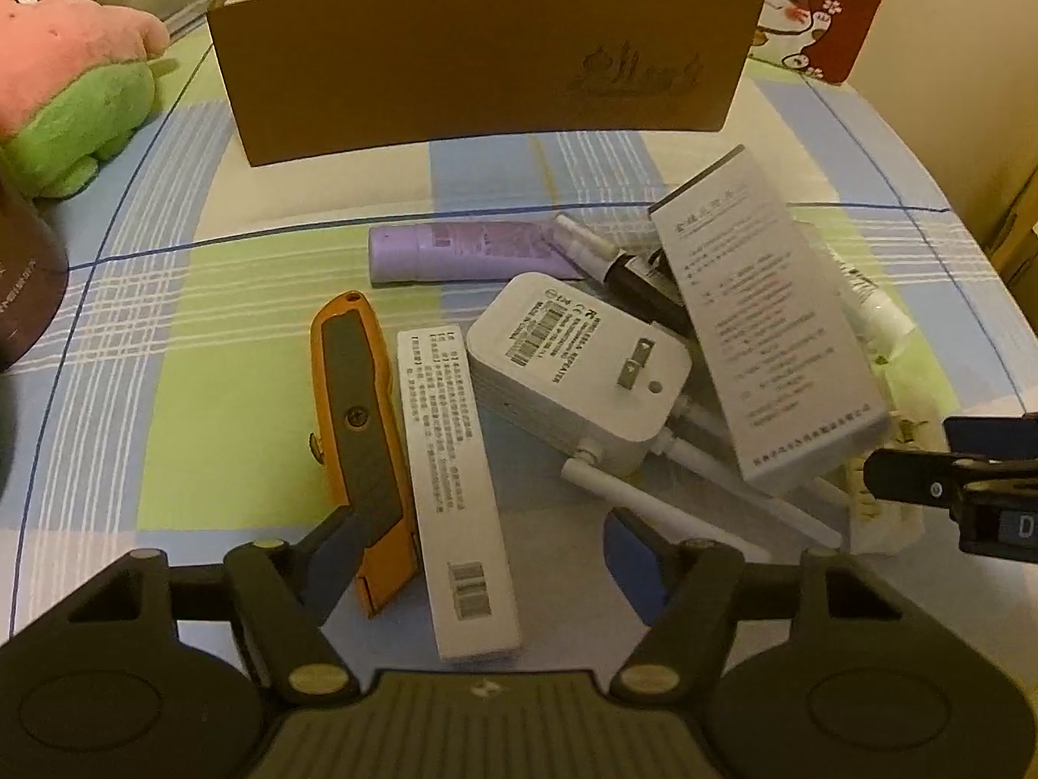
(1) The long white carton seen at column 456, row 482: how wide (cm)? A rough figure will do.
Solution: approximately 3 centimetres
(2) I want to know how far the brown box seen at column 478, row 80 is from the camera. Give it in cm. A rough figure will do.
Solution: approximately 31 centimetres
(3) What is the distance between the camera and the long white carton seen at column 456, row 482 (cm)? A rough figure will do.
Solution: approximately 19 centimetres
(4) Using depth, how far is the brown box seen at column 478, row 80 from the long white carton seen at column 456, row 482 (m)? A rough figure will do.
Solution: approximately 0.25 metres
